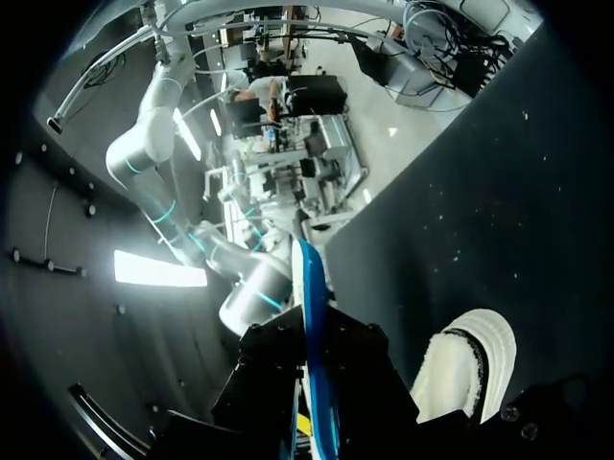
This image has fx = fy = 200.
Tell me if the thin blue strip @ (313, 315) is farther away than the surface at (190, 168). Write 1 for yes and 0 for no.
0
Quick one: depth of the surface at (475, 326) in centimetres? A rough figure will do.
About 10 centimeters
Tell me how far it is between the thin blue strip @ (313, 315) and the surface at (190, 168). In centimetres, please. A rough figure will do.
About 545 centimeters
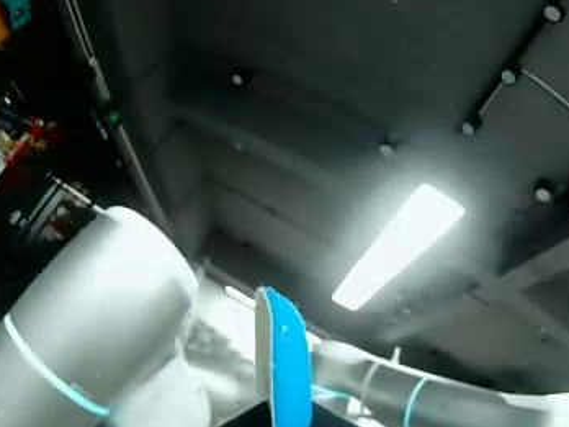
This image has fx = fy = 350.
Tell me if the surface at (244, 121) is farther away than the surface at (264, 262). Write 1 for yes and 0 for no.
0
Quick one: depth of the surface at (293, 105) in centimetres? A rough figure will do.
About 265 centimeters
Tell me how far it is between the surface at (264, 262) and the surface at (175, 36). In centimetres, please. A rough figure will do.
About 353 centimeters
